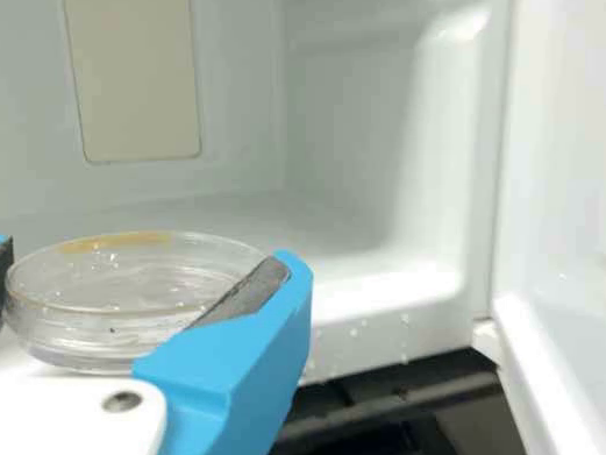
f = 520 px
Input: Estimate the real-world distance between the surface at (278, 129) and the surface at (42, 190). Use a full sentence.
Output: The straight-line distance between the surface at (278, 129) and the surface at (42, 190) is 20.8 cm.
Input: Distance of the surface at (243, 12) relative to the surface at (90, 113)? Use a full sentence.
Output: Measured in 3D, the distance from the surface at (90, 113) to the surface at (243, 12) is 15.6 cm.
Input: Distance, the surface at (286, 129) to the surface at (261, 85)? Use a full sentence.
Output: The estimated distance from the surface at (261, 85) to the surface at (286, 129) is 4.5 cm.
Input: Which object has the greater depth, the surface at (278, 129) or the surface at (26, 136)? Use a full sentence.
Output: Between the surface at (278, 129) and the surface at (26, 136), the greater distance from the camera belongs to the surface at (278, 129).
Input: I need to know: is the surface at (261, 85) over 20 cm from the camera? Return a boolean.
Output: true
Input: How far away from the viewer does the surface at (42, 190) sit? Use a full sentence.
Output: The surface at (42, 190) sits 42.9 cm from the camera.
